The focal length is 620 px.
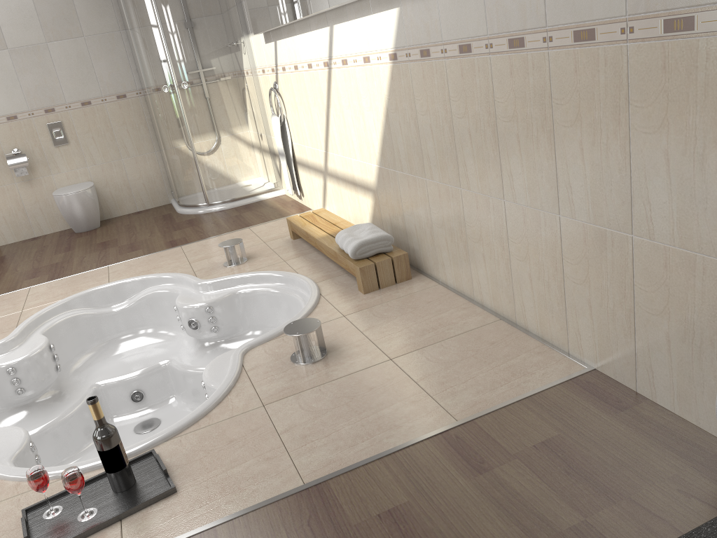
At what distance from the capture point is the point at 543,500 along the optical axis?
5.03 feet

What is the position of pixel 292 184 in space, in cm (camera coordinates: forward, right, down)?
(502, -54, -68)

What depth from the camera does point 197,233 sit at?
467 cm

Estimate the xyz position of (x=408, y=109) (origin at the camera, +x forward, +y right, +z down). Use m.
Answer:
(2.75, 0.22, -0.70)

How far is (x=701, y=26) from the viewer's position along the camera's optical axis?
1.34 meters

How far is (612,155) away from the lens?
169 centimetres

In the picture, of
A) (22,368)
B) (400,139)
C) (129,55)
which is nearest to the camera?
(400,139)

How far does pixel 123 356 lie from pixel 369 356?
2024 mm

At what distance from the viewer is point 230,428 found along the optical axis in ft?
6.84

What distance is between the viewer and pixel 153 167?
19.1ft

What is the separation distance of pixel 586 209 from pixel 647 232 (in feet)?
0.76

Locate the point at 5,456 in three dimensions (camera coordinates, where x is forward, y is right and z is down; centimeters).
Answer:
(227, -129, 68)

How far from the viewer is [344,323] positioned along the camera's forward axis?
271 cm

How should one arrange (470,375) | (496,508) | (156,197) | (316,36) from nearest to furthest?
(496,508), (470,375), (316,36), (156,197)

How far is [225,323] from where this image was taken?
3478mm

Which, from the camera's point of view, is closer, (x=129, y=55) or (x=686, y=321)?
(x=686, y=321)

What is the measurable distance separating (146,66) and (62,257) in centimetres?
167

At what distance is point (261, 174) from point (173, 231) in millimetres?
929

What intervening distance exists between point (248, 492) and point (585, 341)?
45.7 inches

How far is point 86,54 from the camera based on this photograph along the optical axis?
537 centimetres

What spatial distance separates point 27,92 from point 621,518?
555 cm

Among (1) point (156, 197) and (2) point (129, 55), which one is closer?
(2) point (129, 55)

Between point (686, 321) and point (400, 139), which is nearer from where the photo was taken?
point (686, 321)
